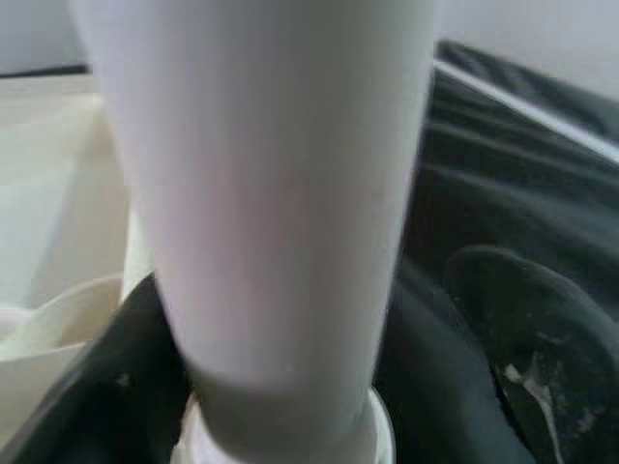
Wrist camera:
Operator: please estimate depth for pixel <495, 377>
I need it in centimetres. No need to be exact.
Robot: 7 cm
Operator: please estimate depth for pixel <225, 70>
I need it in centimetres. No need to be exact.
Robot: 4 cm
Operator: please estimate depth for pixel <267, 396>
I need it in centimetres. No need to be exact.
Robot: 6 cm
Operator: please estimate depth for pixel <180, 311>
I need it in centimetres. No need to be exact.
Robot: 6 cm
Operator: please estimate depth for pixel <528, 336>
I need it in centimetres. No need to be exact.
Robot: 7 cm
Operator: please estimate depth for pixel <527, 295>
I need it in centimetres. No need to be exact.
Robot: 7 cm
